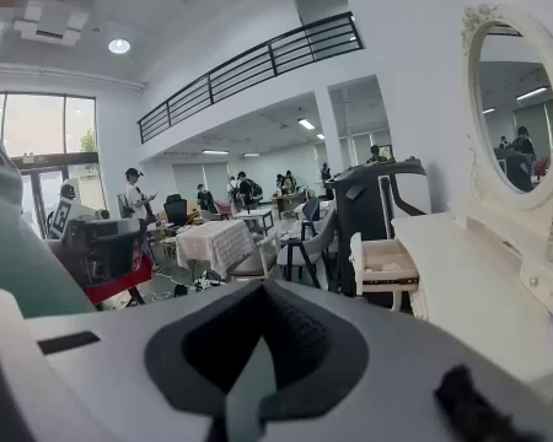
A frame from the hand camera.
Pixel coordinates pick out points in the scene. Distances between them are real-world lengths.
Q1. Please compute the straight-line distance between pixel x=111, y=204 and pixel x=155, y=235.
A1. 2.49 meters

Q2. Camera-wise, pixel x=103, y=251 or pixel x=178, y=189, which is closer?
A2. pixel x=103, y=251

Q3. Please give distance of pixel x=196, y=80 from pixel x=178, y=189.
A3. 3.61 meters

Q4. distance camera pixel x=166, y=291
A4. 2.09 meters

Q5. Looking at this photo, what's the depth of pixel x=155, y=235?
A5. 3.02 meters

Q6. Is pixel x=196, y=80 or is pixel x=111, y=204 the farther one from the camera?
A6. pixel x=111, y=204

